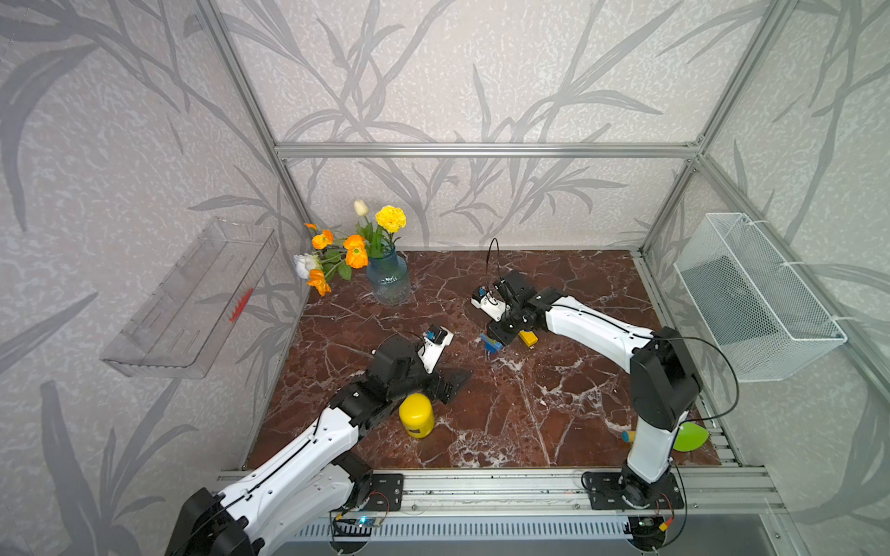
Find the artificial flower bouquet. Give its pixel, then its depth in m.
(331, 255), 0.838 m
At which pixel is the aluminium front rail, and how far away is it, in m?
(460, 494), 0.764 m
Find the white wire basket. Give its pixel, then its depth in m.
(777, 335), 0.609 m
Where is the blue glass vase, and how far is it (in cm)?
(390, 281), 99.3 cm
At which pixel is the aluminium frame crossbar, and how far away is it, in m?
(664, 150), 0.955 m
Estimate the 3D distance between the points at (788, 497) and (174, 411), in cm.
127.9
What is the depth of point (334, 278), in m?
0.86
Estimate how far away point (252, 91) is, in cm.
84.4
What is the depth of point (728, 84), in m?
0.84
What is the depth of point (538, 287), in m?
1.14
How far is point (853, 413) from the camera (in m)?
0.60
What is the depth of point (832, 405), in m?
0.64
